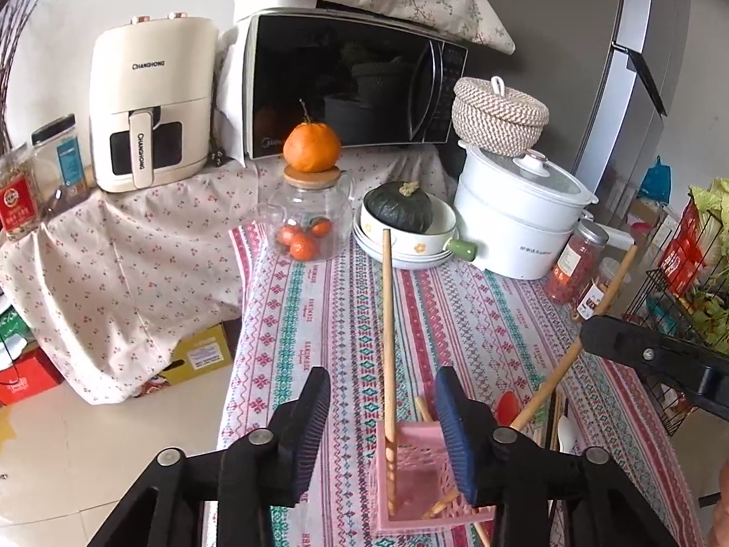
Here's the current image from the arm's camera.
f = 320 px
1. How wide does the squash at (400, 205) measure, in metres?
roughly 0.107 metres
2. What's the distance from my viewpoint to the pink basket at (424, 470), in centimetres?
roughly 27.3 centimetres
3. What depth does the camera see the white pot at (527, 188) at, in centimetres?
roughly 40.7 centimetres
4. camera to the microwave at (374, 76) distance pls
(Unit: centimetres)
roughly 48.6 centimetres
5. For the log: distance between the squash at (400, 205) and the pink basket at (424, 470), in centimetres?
roughly 35.0 centimetres
